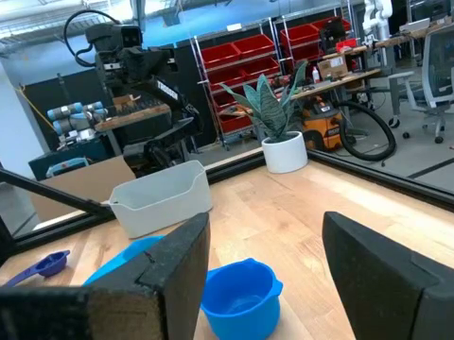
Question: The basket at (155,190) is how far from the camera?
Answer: 67.5 cm.

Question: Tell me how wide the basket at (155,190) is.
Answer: 17.9 cm.

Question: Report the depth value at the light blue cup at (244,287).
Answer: 34.1 cm.

